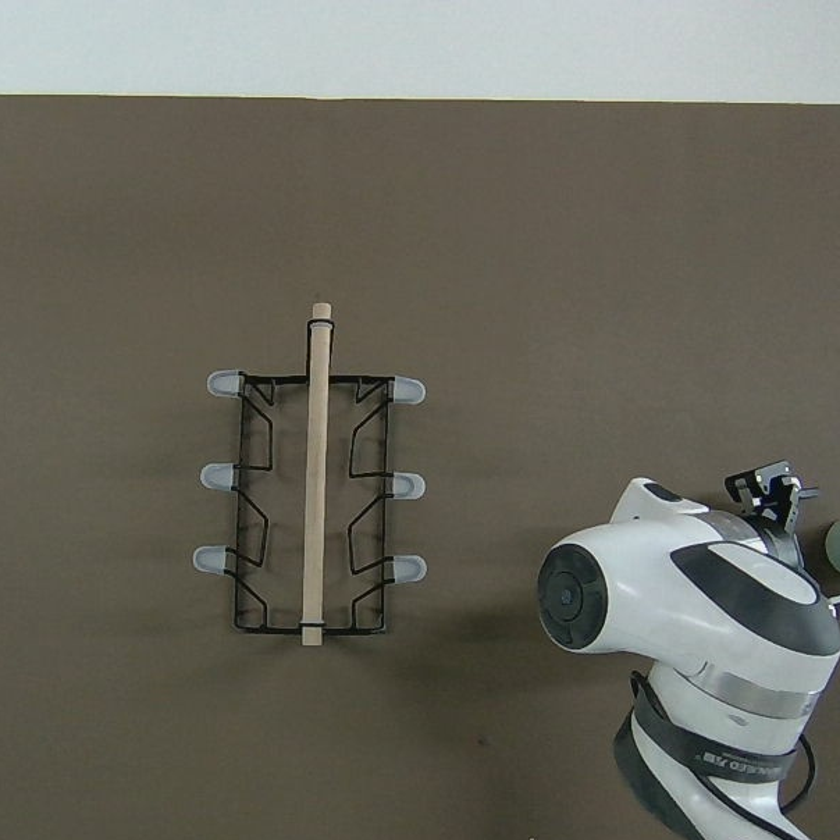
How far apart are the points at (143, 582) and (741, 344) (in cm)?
58.8
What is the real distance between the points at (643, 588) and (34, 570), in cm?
52.0
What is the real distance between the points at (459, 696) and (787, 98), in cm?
64.2
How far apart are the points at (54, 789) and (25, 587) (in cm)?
17.8
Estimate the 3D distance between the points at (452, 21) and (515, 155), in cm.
14.9
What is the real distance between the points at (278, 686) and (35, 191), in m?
0.510
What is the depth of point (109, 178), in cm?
89.1
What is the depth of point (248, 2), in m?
0.917
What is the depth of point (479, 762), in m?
0.837
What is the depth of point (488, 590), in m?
0.849
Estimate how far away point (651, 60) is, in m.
0.910
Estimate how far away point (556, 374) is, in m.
0.875
